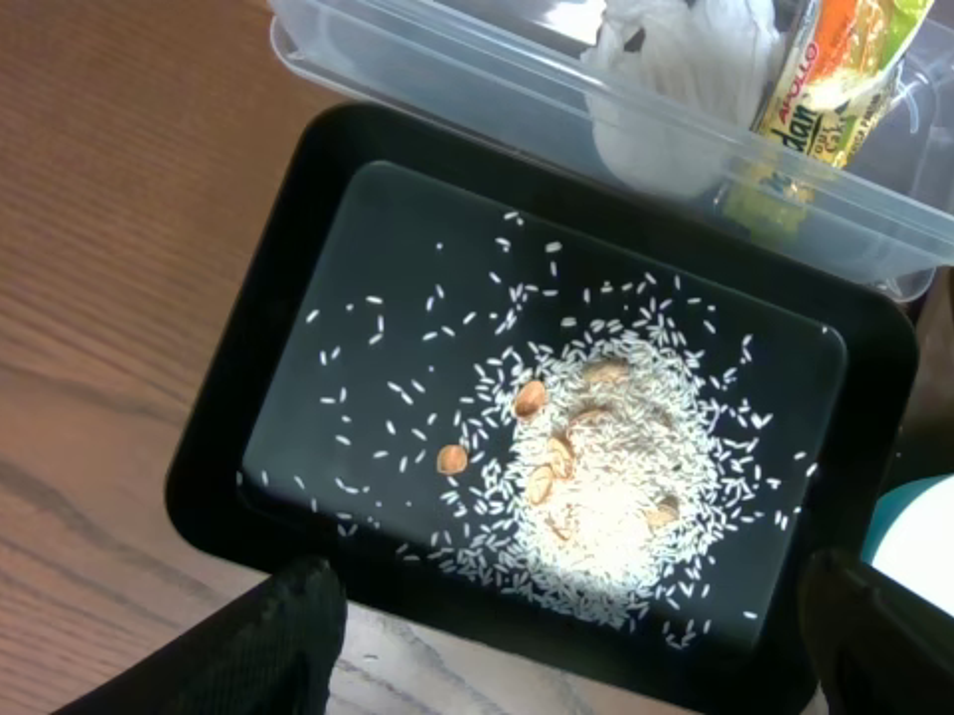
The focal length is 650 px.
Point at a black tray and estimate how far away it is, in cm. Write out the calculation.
Position in the image: (398, 187)
Endpoints: (234, 310), (868, 521)
Apparent size = √((868 - 234)² + (521 - 310)²) = 668 px
Real size ≈ 27.4 cm
Distance from the camera = focal length × real size / apparent size = 650 × 27.4 / 668 = 26.7 cm
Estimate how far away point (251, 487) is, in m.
0.281
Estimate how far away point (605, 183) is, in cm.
28.5
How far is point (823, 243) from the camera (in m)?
0.266
